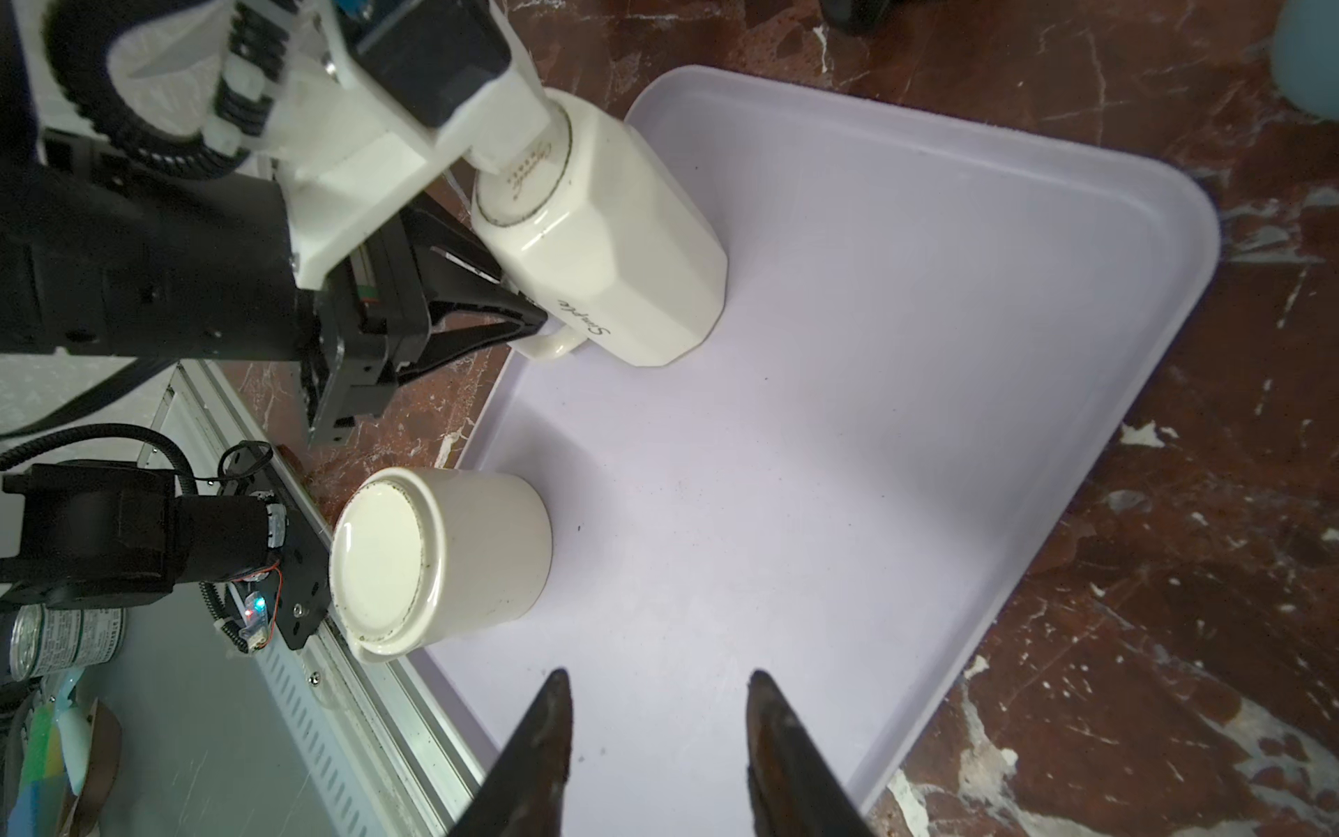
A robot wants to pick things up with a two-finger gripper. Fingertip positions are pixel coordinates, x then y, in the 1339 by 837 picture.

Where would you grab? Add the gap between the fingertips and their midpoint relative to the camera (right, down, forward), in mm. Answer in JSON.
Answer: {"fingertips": [[434, 651], [436, 462]], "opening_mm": 90, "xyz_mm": [-115, 65, 247]}

